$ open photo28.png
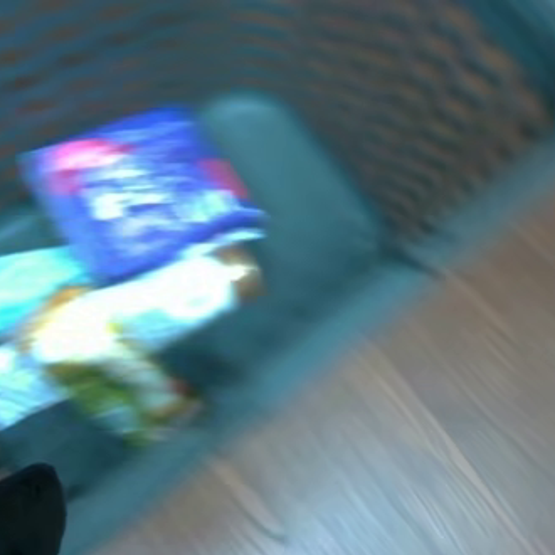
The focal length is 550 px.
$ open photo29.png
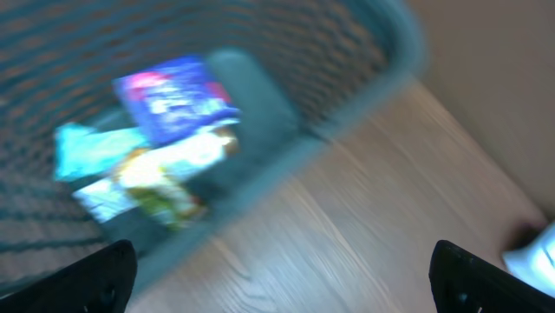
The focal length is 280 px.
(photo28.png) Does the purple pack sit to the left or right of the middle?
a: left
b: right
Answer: a: left
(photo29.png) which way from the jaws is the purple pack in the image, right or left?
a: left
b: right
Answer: a: left
